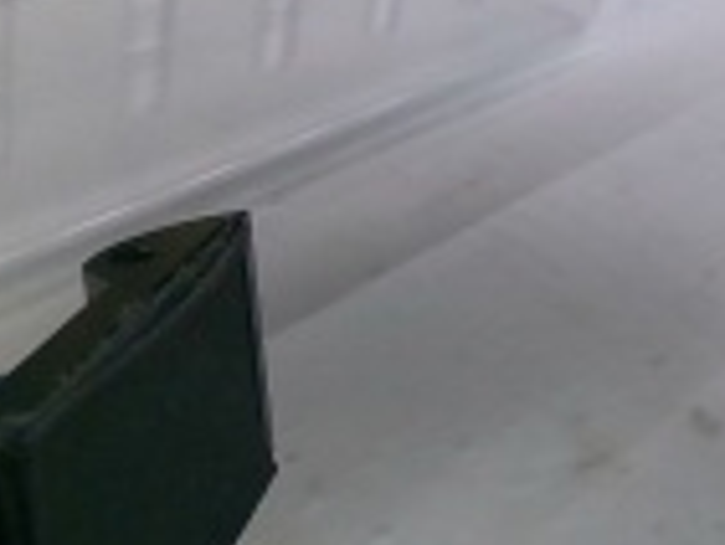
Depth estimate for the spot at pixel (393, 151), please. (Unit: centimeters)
The spot at pixel (393, 151) has a depth from the camera of 32.9 cm.
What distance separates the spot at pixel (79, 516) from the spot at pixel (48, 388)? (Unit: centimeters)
Straight-line distance, the spot at pixel (79, 516) to the spot at pixel (48, 388): 0.8 cm.
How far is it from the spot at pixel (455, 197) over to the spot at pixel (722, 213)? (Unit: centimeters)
The direct distance between the spot at pixel (455, 197) and the spot at pixel (722, 213) works out to 8.3 cm.
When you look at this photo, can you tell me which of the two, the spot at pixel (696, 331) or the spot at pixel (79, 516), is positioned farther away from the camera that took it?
In terms of distance to the camera, between the spot at pixel (696, 331) and the spot at pixel (79, 516) the larger belongs to the spot at pixel (696, 331).
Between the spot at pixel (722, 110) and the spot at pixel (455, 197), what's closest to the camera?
Measured from the camera, the closer of the spot at pixel (722, 110) and the spot at pixel (455, 197) is the spot at pixel (455, 197).
